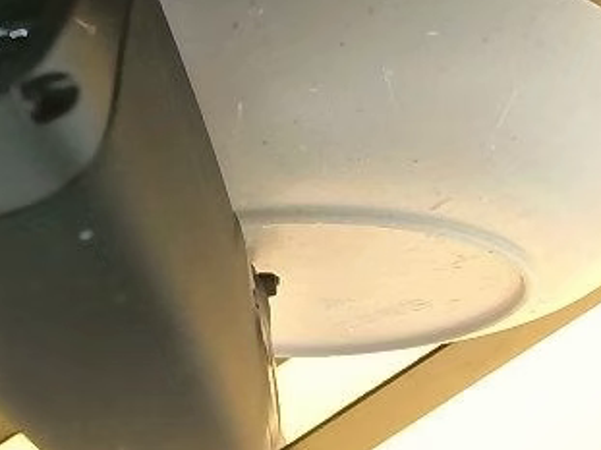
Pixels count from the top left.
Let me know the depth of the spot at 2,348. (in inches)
2.6 in
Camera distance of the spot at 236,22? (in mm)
86 mm
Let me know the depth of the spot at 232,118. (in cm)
9.5 cm
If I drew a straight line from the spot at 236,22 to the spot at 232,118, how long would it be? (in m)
0.016 m
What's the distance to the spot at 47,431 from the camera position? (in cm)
7.6 cm
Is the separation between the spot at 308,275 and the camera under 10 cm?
no
